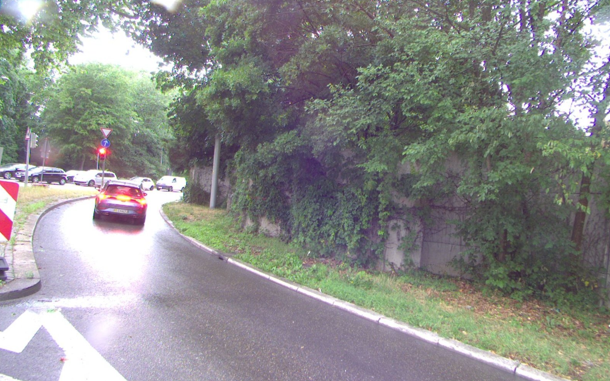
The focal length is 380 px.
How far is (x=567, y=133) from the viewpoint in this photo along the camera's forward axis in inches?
232

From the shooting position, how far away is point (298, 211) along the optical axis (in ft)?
34.3

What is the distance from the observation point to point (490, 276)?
25.2 feet

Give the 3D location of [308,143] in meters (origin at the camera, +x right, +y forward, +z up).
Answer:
(0.09, 8.66, 1.03)

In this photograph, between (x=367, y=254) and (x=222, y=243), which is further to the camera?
(x=222, y=243)

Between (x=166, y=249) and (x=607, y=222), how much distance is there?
10146 millimetres

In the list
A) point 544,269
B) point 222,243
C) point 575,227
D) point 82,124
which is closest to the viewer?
point 544,269

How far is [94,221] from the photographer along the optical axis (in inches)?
536

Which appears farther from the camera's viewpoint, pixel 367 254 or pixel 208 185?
pixel 208 185

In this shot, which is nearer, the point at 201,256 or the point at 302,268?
the point at 302,268

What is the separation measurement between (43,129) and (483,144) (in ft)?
206

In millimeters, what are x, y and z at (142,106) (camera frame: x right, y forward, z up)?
(-26595, 63845, 13261)

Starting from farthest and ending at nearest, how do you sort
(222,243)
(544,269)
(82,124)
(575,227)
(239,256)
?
(82,124), (222,243), (239,256), (575,227), (544,269)

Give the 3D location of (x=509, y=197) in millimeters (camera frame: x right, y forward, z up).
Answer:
(3687, 6688, -129)

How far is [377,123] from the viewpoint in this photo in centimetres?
679

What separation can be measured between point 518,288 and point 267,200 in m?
8.52

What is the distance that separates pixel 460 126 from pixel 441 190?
2851mm

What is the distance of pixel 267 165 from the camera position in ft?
32.8

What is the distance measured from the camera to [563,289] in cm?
771

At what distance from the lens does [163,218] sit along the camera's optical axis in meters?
17.7

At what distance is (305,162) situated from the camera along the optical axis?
11.1m

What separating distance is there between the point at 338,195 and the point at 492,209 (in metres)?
3.49

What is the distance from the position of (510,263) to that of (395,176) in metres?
3.09
